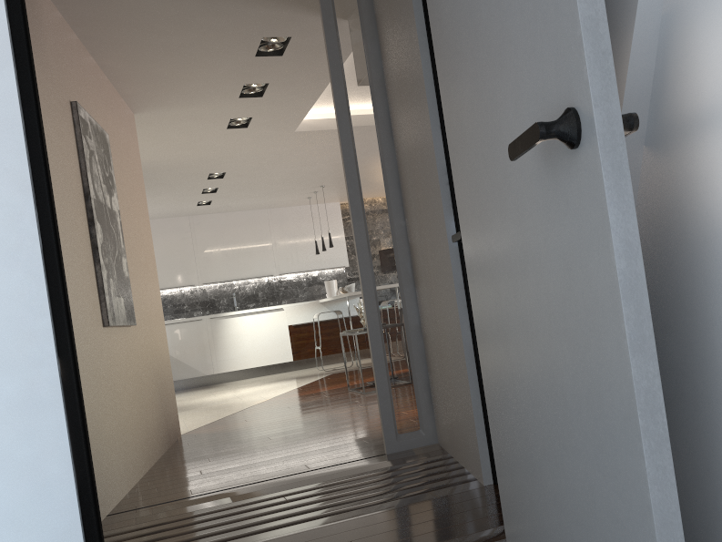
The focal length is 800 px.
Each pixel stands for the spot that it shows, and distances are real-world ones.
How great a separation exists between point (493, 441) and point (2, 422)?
106cm

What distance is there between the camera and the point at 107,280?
175 inches

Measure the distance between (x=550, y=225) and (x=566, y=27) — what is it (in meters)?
0.33

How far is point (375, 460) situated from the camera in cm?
399

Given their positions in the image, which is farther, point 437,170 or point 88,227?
point 88,227

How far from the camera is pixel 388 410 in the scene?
412cm

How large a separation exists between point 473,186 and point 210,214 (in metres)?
10.9

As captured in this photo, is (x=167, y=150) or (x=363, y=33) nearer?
(x=363, y=33)

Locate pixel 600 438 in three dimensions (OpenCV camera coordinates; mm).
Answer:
(368, 259, 1195)

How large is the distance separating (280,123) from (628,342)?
6.54 metres

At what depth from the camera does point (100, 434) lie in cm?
390

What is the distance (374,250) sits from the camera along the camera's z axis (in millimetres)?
4186

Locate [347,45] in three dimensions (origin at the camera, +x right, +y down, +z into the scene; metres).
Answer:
(-0.06, -1.17, 4.24)

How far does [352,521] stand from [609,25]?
213 centimetres

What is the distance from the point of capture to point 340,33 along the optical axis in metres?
4.24

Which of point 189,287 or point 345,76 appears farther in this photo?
point 189,287

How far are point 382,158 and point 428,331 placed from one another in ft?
3.12

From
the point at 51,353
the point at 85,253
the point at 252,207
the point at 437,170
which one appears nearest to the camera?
the point at 51,353

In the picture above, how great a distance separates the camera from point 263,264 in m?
12.5

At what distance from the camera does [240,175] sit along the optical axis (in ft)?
31.5

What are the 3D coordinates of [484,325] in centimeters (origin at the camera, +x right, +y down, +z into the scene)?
(29, 13, 187)

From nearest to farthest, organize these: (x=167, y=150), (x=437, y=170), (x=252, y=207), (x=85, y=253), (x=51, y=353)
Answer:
1. (x=51, y=353)
2. (x=437, y=170)
3. (x=85, y=253)
4. (x=167, y=150)
5. (x=252, y=207)

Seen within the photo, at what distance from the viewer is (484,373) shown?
1938 mm
